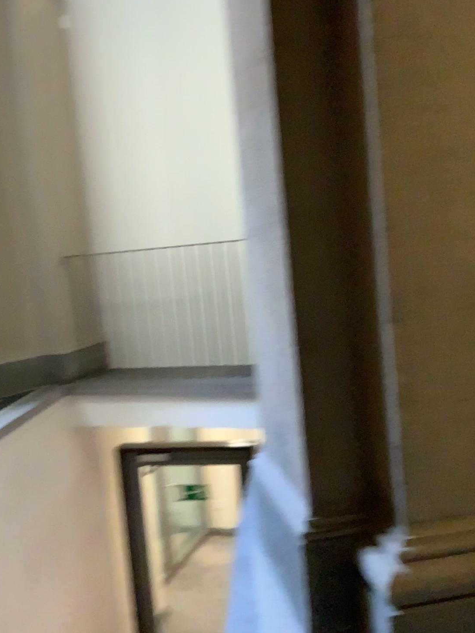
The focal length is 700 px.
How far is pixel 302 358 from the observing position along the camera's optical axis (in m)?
1.80

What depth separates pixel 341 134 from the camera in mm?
1759

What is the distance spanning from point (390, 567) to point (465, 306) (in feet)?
2.10

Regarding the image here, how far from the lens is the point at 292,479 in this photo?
1908 mm

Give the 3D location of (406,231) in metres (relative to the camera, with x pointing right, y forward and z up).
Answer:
(0.40, 1.65, 0.20)

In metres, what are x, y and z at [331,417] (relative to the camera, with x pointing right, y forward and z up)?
(0.25, 1.85, -0.27)

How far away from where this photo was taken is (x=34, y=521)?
4.74 m

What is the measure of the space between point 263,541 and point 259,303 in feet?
2.37

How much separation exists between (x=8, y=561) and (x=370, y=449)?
3.29 m

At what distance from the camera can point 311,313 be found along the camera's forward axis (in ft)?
5.90

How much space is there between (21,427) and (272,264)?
3.19 m

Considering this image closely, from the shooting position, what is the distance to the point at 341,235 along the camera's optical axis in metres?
1.80

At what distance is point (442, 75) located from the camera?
1.63 m

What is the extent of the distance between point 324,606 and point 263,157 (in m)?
1.19

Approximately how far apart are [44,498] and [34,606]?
2.33 feet

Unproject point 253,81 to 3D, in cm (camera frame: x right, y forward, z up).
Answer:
(4, 183, 62)

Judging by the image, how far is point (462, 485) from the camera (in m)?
1.74

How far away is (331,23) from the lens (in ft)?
5.68
